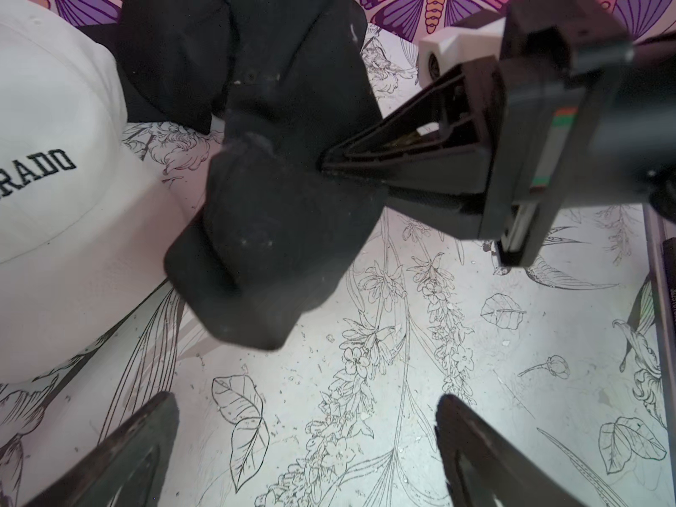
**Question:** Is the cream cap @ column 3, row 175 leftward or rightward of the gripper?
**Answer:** Left, no doubt.

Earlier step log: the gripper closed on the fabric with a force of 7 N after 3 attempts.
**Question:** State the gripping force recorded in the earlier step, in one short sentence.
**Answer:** The recorded gripping force was 7 N.

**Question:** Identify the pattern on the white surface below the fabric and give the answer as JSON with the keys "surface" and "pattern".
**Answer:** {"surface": "white", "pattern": "black line drawings of leaves and flowers"}

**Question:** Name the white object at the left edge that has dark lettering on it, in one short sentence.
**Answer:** It is a white cap.

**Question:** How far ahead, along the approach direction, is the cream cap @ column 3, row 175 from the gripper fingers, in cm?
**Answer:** 11.2 centimetres more.

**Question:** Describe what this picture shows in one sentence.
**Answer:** A black robotic gripper holds a piece of black fabric above a white surface decorated with botanical line drawings, with a white cap on the left.

